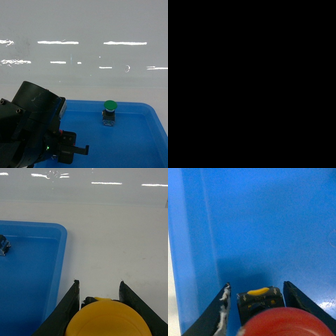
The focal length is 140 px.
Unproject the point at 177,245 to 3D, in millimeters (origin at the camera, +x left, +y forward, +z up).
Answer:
(58, 109, 5)

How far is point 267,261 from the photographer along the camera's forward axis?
12.6 centimetres

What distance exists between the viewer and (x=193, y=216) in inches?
4.79

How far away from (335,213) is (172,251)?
147mm

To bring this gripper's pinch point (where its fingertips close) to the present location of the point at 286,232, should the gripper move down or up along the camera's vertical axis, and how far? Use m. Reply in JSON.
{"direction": "up", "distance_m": 0.043}

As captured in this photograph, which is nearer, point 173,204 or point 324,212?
point 173,204

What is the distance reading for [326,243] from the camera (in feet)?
0.438

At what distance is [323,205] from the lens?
0.140m

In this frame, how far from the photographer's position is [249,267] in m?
0.124

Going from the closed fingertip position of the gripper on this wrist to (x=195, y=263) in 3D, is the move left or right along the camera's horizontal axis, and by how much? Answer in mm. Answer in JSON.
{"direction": "left", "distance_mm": 50}

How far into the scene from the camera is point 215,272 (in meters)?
0.114

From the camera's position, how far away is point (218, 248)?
122mm

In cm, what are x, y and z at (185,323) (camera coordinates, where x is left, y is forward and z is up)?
(4.6, 9.5, -4.9)

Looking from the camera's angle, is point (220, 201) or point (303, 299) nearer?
point (303, 299)

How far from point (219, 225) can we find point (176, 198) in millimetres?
42

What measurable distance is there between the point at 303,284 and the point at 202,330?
92 mm

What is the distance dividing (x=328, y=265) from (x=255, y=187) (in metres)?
0.099

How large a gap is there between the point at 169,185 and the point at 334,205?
0.149 metres

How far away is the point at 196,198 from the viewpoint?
0.407ft

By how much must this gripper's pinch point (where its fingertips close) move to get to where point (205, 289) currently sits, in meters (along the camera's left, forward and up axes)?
(0.039, 0.007, -0.003)

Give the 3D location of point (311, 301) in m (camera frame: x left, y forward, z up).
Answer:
(-0.033, 0.079, -0.027)

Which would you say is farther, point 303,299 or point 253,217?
point 253,217

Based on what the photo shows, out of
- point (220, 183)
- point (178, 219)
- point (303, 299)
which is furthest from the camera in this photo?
point (220, 183)

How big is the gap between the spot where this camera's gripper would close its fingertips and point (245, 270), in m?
0.027

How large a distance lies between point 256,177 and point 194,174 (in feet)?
0.187

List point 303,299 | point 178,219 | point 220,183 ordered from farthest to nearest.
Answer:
point 220,183
point 178,219
point 303,299

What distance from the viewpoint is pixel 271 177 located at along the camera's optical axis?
141 mm
